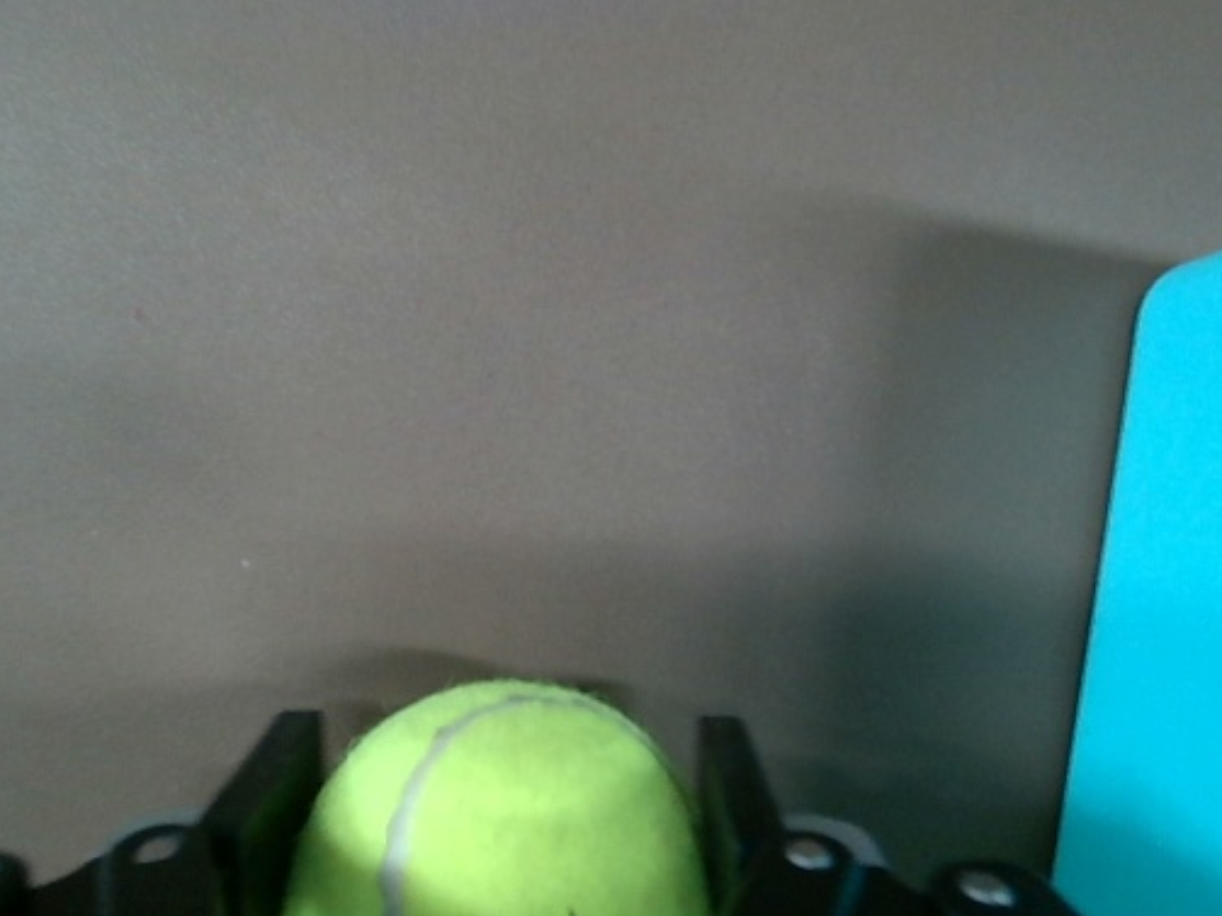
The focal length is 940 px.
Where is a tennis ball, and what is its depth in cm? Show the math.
Position in the image: (494, 841)
Endpoints: (300, 839), (698, 839)
Size in the image = 698 - 300 = 398 px
Actual size ≈ 5.6 cm
Depth = focal length × actual size / size in the image = 940 × 5.6 / 398 = 13.2 cm
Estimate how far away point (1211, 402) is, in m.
0.161
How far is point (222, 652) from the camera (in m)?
0.164
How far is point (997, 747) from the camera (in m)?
0.181
